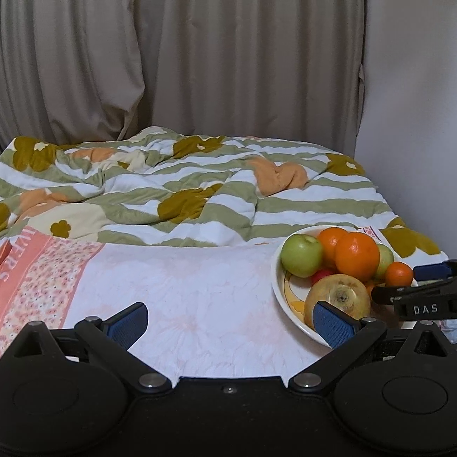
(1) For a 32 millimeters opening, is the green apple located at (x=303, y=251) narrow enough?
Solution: No
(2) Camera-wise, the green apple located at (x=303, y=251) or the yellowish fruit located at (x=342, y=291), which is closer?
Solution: The yellowish fruit
